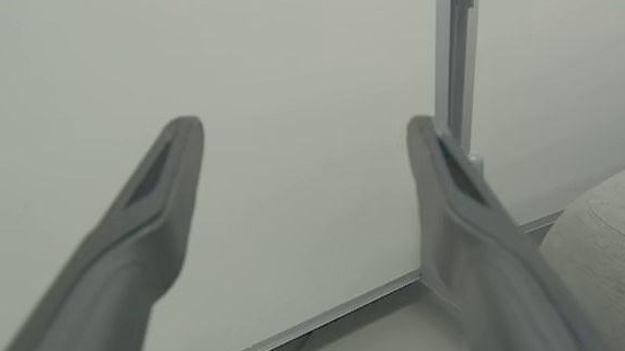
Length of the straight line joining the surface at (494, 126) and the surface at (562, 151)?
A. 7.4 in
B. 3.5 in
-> A
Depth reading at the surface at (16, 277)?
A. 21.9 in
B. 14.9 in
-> A
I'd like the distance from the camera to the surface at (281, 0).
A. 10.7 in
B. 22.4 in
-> B
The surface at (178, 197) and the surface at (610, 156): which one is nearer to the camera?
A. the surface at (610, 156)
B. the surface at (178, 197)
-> B
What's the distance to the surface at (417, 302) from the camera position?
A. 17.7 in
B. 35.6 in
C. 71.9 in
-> B
